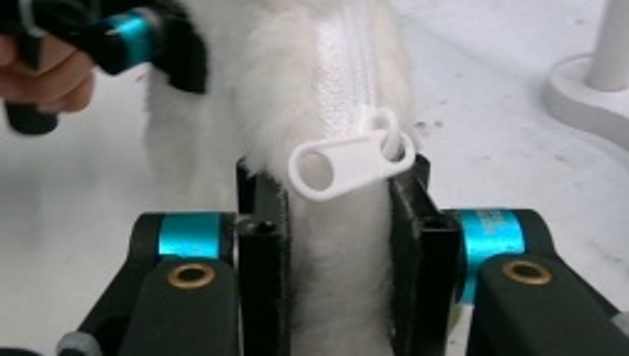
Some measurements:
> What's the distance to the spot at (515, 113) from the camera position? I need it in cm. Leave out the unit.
30.9
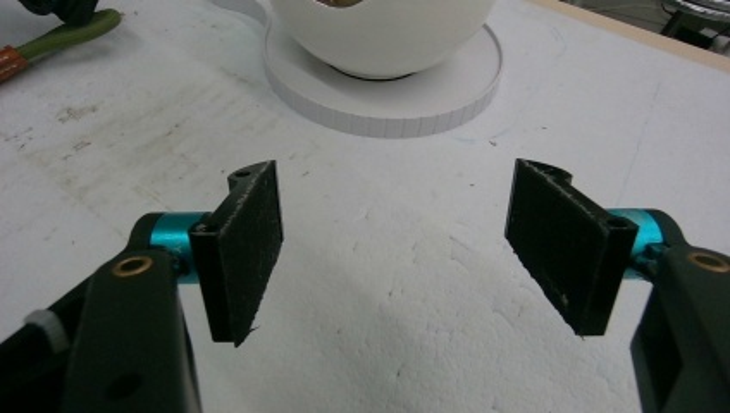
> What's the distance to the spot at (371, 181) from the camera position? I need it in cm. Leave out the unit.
20.3
